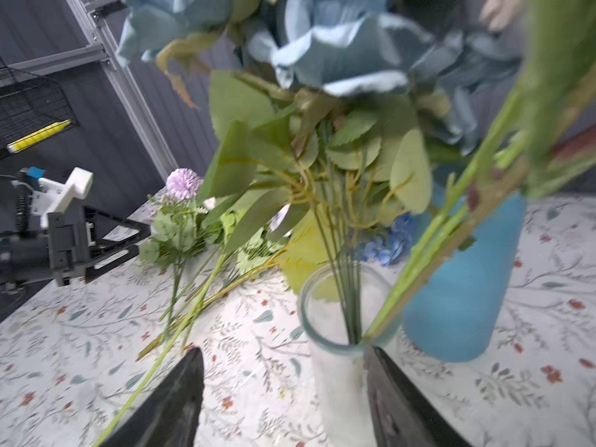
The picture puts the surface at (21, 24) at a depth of 50.9 cm.
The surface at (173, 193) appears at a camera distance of 46.8 cm.
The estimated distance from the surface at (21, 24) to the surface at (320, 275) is 82.6 cm.
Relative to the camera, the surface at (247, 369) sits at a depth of 34.6 cm.
